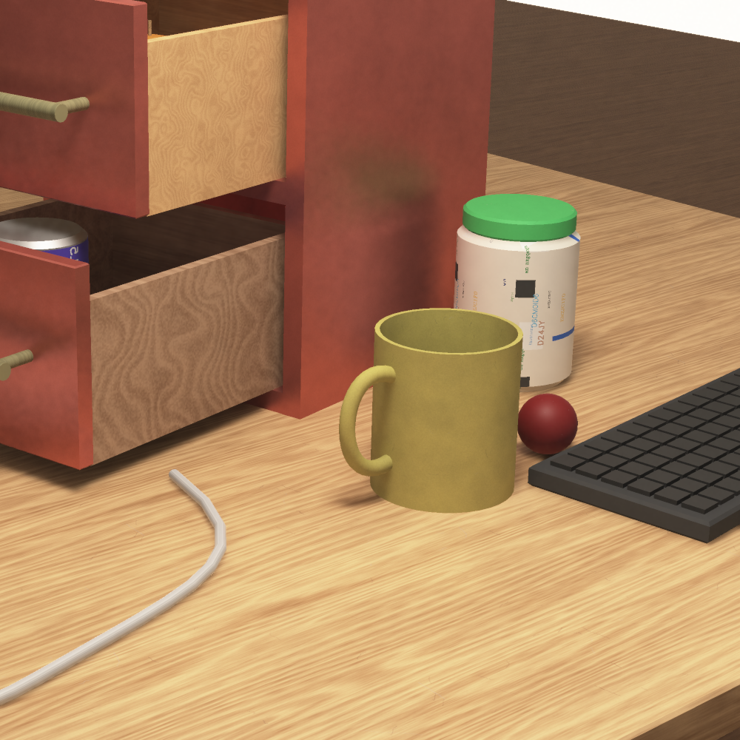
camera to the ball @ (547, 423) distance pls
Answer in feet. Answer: 4.0 ft
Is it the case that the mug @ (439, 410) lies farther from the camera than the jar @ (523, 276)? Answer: nope
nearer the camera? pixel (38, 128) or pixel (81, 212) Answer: pixel (38, 128)
